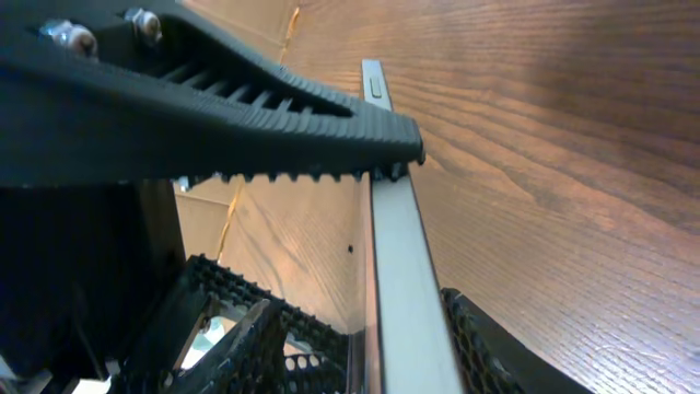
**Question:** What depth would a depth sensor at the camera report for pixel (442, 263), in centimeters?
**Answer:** 27.4 cm

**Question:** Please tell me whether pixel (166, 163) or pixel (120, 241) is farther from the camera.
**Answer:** Pixel (120, 241)

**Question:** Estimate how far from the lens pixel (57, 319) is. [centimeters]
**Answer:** 7.9 cm

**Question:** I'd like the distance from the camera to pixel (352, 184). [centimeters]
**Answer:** 41.3 cm

